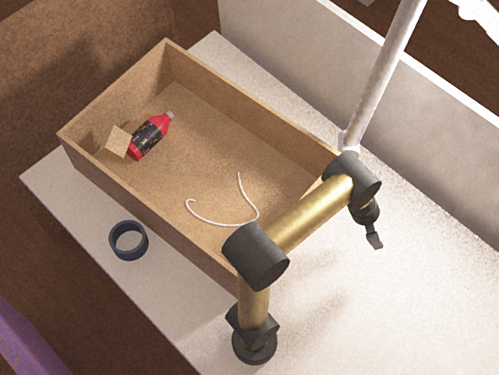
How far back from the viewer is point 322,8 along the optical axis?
1566 millimetres

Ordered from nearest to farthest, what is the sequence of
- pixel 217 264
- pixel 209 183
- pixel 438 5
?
1. pixel 217 264
2. pixel 209 183
3. pixel 438 5

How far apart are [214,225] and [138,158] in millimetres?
278

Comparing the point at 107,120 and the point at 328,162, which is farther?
the point at 107,120

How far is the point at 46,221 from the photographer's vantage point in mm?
2417

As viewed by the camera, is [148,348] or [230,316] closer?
[230,316]

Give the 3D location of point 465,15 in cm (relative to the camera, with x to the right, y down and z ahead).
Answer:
(44.0, -34.9, 132.4)

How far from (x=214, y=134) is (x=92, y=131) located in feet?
1.079

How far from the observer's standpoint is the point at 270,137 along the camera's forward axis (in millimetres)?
1752

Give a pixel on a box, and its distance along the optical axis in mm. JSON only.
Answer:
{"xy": [115, 144], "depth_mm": 1674}

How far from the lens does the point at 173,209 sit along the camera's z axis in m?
1.705

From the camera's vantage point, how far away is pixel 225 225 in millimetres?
1672

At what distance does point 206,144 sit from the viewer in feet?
5.898

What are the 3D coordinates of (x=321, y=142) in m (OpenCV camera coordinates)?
(0.176, -0.109, 1.590)

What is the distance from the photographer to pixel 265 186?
1.728m

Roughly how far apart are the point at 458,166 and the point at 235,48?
765mm

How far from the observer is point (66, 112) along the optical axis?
2.106 m

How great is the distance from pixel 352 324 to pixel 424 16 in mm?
1900

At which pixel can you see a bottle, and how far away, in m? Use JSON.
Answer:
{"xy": [149, 135], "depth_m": 1.748}
